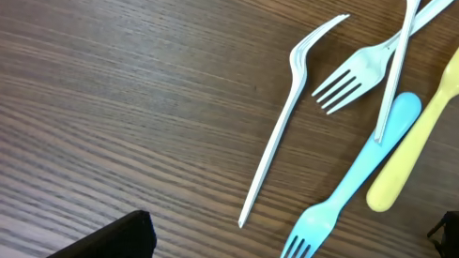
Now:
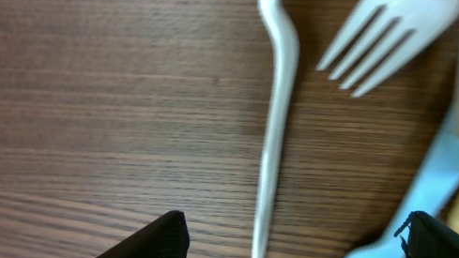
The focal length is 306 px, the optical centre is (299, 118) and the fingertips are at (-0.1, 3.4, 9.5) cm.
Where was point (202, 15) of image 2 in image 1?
[258, 53]
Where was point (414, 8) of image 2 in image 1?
[362, 74]
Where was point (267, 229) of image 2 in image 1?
[259, 187]
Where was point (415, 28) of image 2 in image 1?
[361, 83]
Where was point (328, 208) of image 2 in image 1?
[300, 178]
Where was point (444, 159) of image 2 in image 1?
[368, 157]
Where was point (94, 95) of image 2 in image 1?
[179, 79]
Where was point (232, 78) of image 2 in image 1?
[264, 89]
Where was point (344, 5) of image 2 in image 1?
[332, 67]
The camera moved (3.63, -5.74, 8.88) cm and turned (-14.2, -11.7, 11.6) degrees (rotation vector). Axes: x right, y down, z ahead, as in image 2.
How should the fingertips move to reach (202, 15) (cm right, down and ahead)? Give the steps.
Same point in image 1: (258, 53)
Lens distortion: small
With the camera's turn undone = (258, 53) rotated by (14.2, 11.7, -11.6) degrees = (299, -27)
Disparity in x = 299 − 202 = 97 px
Pixels from centre = 299 − 299 = 0 px
Depth = (focal length × move right − pixels from centre × move ahead) ÷ disparity = (306 × 3.63 − 0 × 8.88) ÷ 97 = (1110.78 − 0) ÷ 97 = 1110.78 ÷ 97 = 11.5 cm
Right of the camera = (x − centre x) × depth ÷ focal length = (202 − 299) × 11.5 ÷ 306 = -3.6 cm
Down from the camera = (y − centre y) × depth ÷ focal length = (15 − 118) × 11.5 ÷ 306 = -3.9 cm
Offset = (right, down, depth) − fingertips = (-3.6, -3.9, 11.5) − (-0.1, 3.4, 9.5) = (-3.5, -7.3, 2.0) cm
If I closed now, would that point be between the fingertips? no
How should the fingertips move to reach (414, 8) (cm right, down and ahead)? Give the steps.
Same point in image 1: (362, 74)
Lens distortion: small
With the camera's turn undone = (362, 74) rotated by (14.2, 11.7, -11.6) degrees = (418, -35)
Disparity in y = -35 − 8 = -43 px
Pixels from centre = -35 − 118 = -153 px
Depth = (focal length × move down − pixels from centre × move ahead) ÷ disparity = (306 × (-5.74) − (-153) × 8.88) ÷ (-43) = (-1756.44 − (-1358.64)) ÷ (-43) = -397.8 ÷ (-43) = 9.3 cm
Right of the camera = (x − centre x) × depth ÷ focal length = (414 − 299) × 9.3 ÷ 306 = 3.5 cm
Down from the camera = (y − centre y) × depth ÷ focal length = (8 − 118) × 9.3 ÷ 306 = -3.3 cm
Offset = (right, down, depth) − fingertips = (3.5, -3.3, 9.3) − (-0.1, 3.4, 9.5) = (3.6, -6.7, -0.2) cm
If I closed now, would that point be between the fingertips? no
